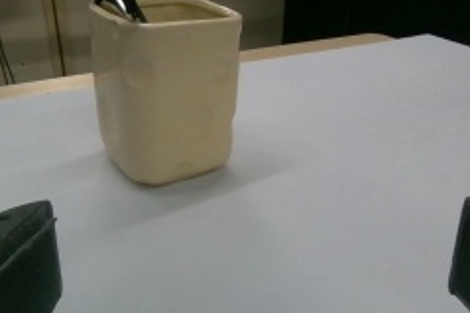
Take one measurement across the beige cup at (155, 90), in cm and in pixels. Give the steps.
True size: about 9.2 cm
Endpoints: (97, 90), (236, 90)
Size in pixels = 236 - 97 = 139 px
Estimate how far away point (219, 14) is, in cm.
28.0
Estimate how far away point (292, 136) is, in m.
0.371
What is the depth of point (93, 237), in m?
0.252
